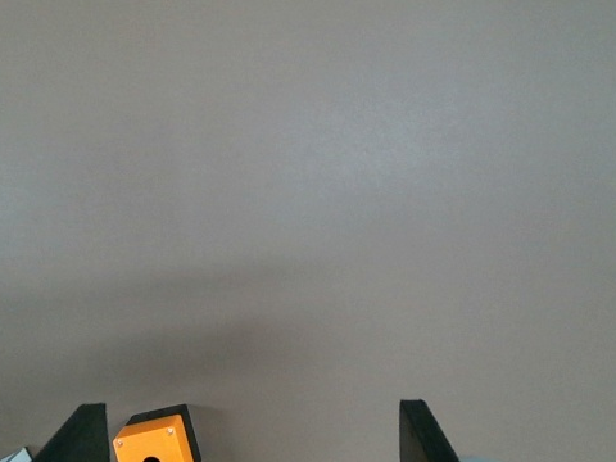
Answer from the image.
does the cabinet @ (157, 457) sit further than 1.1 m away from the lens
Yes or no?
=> No
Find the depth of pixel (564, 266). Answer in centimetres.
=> About 59.7 cm
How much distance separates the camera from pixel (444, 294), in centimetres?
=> About 59.8 cm
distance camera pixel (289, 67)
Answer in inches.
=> About 22.7 in
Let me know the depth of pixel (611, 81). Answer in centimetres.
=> About 58.1 cm
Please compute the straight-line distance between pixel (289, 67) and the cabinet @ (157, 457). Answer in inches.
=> About 18.7 in
